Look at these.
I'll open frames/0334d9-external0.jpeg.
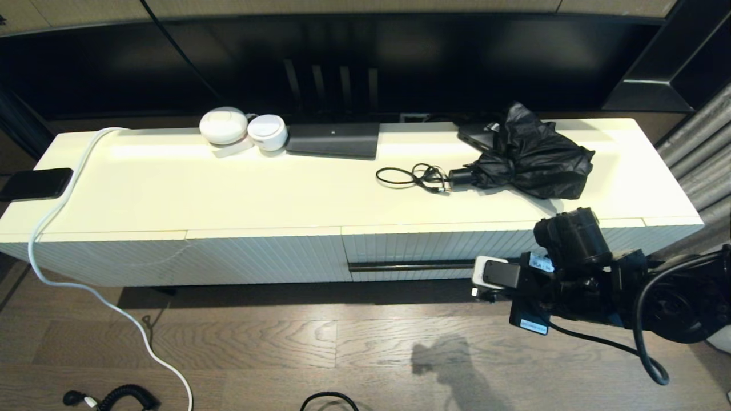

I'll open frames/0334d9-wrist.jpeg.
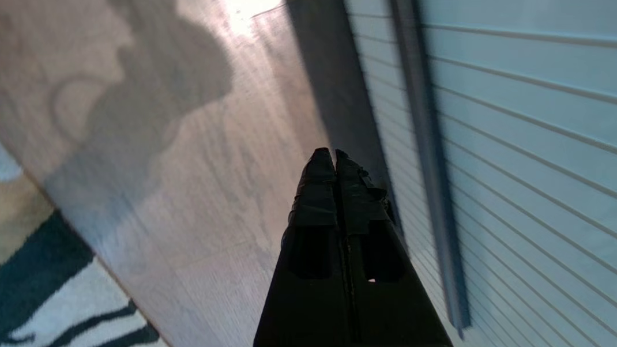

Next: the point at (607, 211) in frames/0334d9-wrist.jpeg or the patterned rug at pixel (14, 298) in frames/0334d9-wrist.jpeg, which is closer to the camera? the point at (607, 211) in frames/0334d9-wrist.jpeg
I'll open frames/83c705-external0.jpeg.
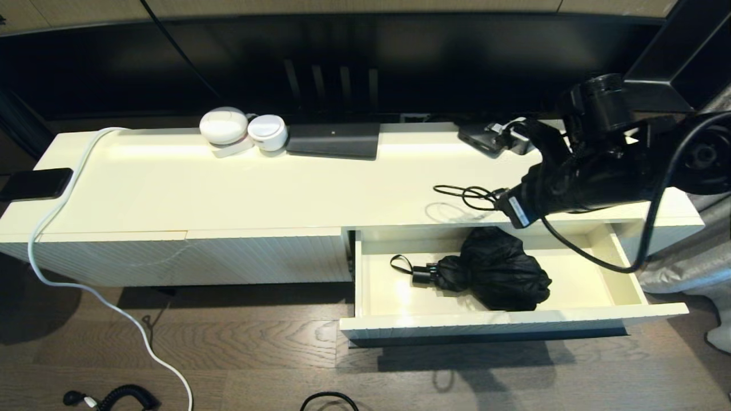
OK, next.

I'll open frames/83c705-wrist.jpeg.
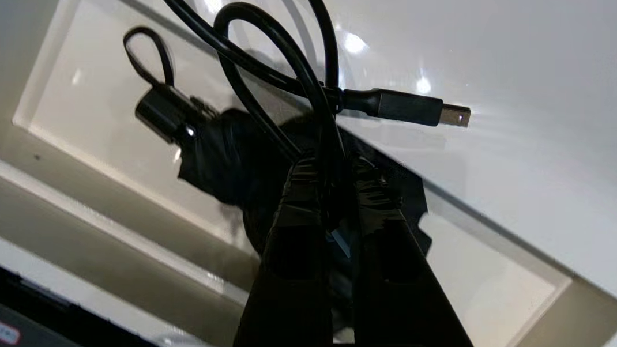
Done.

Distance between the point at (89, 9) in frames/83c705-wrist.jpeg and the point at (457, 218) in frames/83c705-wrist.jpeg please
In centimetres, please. ~37.5cm
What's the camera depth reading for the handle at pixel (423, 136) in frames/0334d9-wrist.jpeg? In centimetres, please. ~29.1cm
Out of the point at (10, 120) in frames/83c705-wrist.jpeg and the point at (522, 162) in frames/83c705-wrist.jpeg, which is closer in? the point at (522, 162) in frames/83c705-wrist.jpeg
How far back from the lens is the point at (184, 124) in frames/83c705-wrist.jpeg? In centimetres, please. ~29.2cm
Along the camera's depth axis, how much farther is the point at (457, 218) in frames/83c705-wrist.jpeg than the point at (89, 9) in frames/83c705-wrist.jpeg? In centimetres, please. ~5.1cm
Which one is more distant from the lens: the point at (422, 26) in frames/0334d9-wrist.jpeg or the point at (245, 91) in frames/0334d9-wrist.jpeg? the point at (245, 91) in frames/0334d9-wrist.jpeg
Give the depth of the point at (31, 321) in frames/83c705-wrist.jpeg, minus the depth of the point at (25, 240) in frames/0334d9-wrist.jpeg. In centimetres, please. -9.4cm
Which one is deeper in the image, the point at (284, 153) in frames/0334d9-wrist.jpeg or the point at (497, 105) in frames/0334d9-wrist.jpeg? the point at (284, 153) in frames/0334d9-wrist.jpeg
